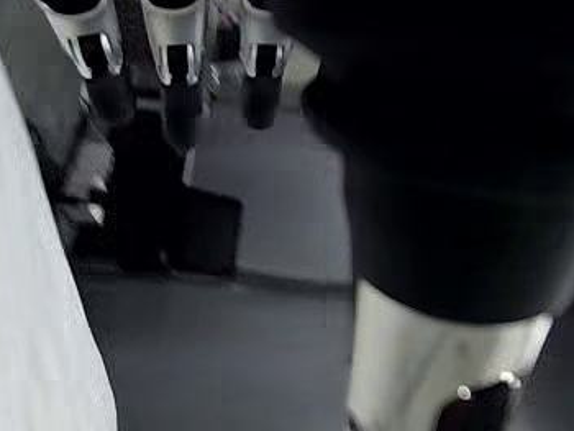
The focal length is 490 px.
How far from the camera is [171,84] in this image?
19.2 centimetres

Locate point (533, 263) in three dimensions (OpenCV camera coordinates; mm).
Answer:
(30, 6, 64)

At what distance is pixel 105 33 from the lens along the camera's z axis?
0.146 metres

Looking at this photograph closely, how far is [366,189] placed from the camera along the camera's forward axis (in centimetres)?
6.5

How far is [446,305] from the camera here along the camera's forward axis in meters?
0.067

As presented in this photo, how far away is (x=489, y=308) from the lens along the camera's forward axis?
67 mm

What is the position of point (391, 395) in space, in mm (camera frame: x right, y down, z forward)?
(15, 27, 77)

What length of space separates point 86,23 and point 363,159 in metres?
0.111

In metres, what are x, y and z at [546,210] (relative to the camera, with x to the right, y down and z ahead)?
(0.029, -0.001, 0.059)

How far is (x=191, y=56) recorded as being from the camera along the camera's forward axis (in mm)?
165

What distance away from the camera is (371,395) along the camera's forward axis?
0.263ft

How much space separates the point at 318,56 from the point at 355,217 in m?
0.022

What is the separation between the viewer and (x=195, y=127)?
214 millimetres

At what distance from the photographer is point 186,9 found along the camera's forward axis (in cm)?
13.7
